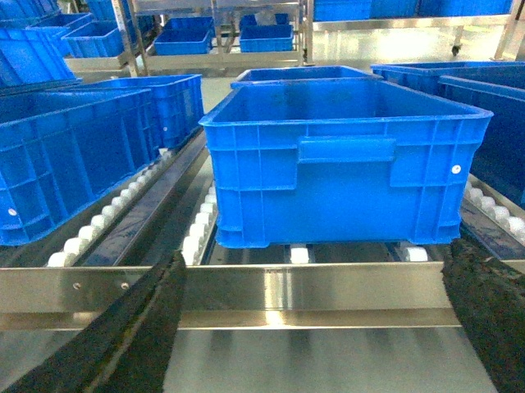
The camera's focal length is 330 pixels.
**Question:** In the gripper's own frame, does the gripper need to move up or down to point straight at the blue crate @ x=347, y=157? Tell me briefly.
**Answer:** You'd move down.

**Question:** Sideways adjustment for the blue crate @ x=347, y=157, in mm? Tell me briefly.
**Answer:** 73 mm right, approximately.

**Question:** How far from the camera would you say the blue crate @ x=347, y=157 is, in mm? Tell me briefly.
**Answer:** Maybe 352 mm.

